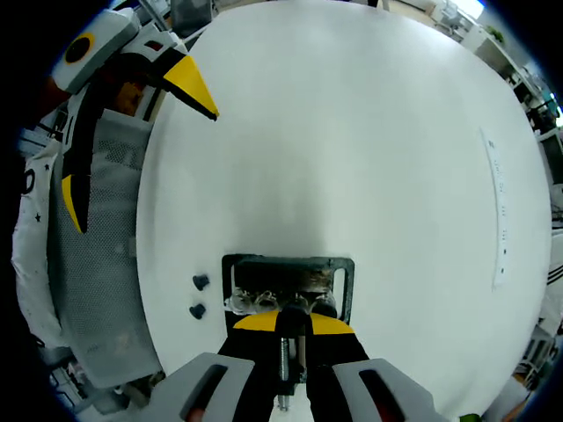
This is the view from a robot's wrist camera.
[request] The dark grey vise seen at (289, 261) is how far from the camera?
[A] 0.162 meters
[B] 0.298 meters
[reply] [A]
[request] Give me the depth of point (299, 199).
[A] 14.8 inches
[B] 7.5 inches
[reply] [B]
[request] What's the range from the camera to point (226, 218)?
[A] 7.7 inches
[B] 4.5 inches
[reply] [A]
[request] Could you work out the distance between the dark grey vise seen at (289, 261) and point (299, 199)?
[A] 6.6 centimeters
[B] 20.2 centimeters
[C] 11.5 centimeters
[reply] [A]
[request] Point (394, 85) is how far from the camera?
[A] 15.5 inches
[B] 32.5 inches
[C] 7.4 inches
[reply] [C]
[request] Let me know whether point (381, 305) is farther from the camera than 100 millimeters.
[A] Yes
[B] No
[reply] [A]
